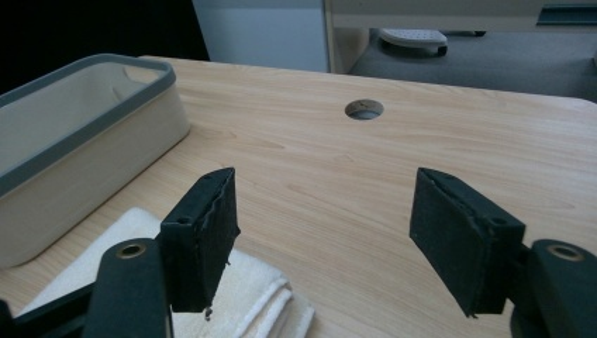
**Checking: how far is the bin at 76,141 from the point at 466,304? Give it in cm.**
approx. 33.2 centimeters

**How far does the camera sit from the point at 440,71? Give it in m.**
approx. 1.580 meters

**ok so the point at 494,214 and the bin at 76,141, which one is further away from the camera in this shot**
the bin at 76,141

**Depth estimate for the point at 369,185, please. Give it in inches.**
approx. 11.8 inches

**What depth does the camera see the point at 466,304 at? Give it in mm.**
approx. 73 millimeters

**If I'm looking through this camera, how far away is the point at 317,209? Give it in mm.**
approx. 286 millimeters

